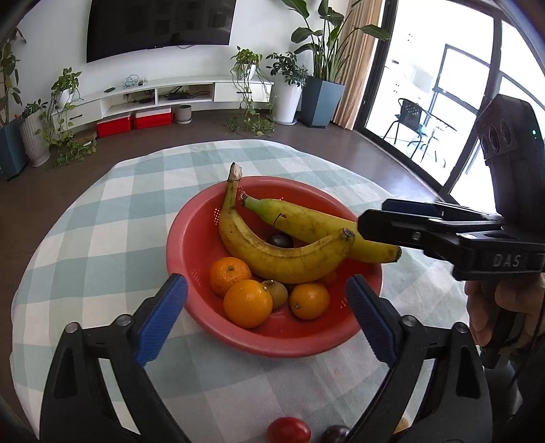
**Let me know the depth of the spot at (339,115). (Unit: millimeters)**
2248mm

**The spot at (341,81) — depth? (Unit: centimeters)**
198cm

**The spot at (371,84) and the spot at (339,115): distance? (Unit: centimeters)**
65cm

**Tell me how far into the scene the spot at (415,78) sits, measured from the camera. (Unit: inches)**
80in

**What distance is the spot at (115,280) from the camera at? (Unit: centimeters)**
18cm

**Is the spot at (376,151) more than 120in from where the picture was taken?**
no

